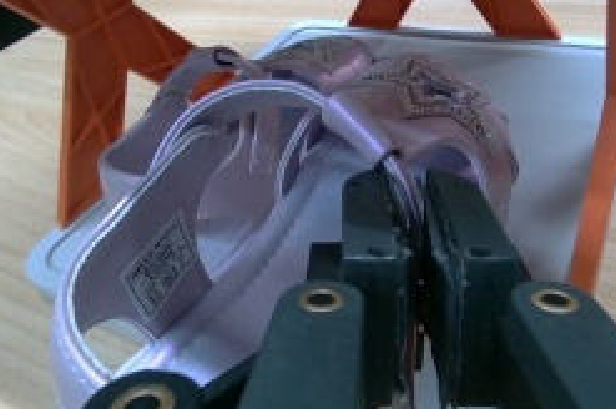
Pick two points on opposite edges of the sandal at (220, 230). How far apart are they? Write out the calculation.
True size ≈ 12.3 cm
Edges: (53, 324), (475, 89)
Size in the image = sqrt((475 - 53)^2 + (324 - 89)^2) = 483 px
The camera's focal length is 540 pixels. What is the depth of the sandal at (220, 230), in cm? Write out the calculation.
Distance = focal length * true size / size in the image = 540 * 12.3 / 483 = 13.8 cm
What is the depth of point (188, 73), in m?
0.227
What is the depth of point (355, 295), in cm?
7.1
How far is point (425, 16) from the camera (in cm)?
40.2
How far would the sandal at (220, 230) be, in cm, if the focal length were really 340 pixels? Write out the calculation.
Distance = focal length * true size / size in the image = 340 * 12.3 / 483 = 8.7 cm
